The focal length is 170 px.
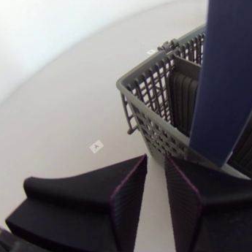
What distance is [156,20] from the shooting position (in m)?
0.439

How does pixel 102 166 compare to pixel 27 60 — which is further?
pixel 27 60

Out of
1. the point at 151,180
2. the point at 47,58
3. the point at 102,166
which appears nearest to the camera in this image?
the point at 151,180

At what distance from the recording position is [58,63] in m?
0.430

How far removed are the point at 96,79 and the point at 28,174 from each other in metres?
0.221

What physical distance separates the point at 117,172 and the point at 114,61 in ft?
1.046

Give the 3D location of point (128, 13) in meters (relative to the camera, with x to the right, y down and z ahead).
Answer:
(-0.009, -0.414, 0.514)

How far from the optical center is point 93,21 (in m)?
0.466

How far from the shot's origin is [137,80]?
0.141 metres

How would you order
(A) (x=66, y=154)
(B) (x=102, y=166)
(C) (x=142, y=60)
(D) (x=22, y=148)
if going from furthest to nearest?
1. (C) (x=142, y=60)
2. (D) (x=22, y=148)
3. (A) (x=66, y=154)
4. (B) (x=102, y=166)

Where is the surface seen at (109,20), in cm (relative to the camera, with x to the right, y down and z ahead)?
(-7.4, -36.5, 49.3)

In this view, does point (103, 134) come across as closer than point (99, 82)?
Yes

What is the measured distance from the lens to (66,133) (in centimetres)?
26.3

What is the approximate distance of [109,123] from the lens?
24.7 centimetres

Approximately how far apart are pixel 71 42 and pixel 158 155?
47.5cm

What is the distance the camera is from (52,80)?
38.1cm

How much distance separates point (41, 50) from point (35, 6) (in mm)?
142

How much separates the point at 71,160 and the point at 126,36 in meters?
0.355

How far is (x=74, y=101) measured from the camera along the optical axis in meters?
0.301

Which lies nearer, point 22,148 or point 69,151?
point 69,151

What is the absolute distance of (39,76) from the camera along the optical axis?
1.389ft

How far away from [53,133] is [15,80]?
0.310 metres

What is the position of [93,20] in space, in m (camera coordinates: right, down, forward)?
(-0.124, -0.345, 0.463)
